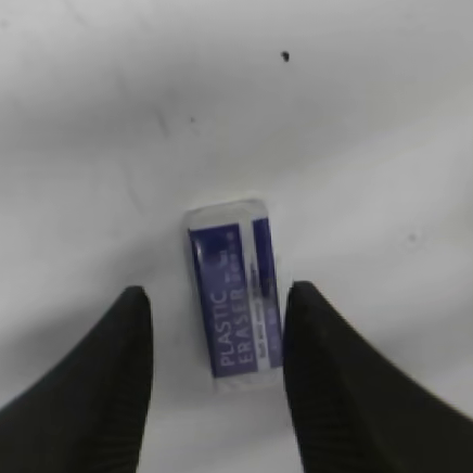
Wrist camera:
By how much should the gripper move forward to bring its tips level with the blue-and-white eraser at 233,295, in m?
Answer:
approximately 0.010 m
